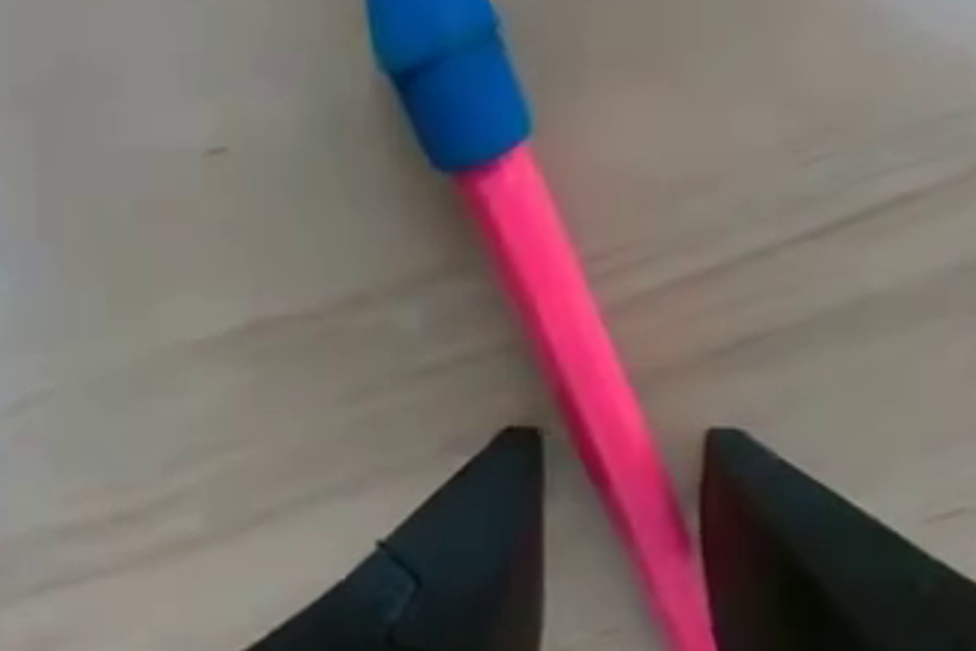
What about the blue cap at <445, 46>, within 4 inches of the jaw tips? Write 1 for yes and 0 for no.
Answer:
1
